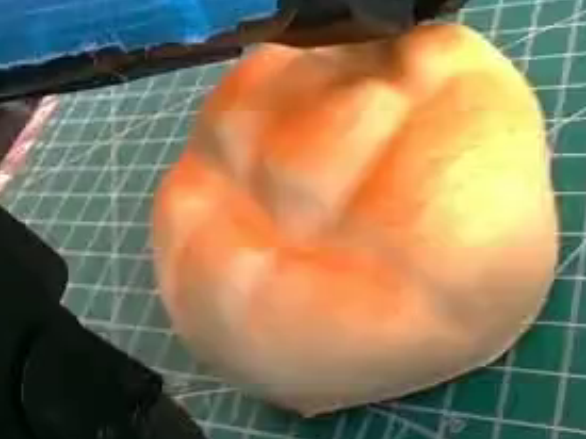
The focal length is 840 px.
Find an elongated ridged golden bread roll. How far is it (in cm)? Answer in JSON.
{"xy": [356, 220], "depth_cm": 13.2}
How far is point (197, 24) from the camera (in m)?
0.075
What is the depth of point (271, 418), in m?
0.162
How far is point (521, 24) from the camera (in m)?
0.197
